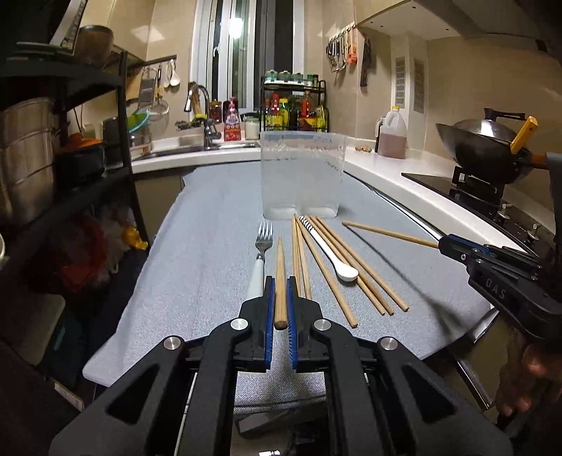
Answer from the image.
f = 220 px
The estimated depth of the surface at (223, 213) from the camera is 409 mm.
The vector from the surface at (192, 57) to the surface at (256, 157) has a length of 990 mm.
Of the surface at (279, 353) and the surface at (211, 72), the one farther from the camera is the surface at (211, 72).
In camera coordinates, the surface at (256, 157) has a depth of 825 mm.
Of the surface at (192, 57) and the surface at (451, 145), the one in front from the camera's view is the surface at (451, 145).
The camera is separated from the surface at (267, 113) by 1141 mm.
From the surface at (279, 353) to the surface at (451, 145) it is 618 mm.
